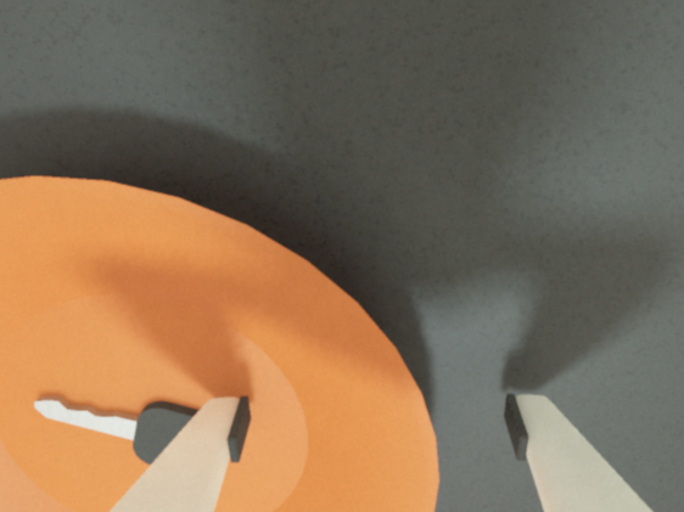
Relative to the camera, the key at (127, 426) is deeper than the point at (257, 111) by 1.1 in.
The range from the camera to the plate at (133, 341) is 5.3 in.
From the lens, the point at (245, 320) is about 5.0 in away.
The key at (127, 426) and the plate at (133, 341) sit about 1.0 in from each other.
Relative to the camera, the point at (77, 342) sits at a depth of 5.4 in.
Measured in 3D, the distance from the point at (257, 111) to the point at (379, 185) is 1.1 in.
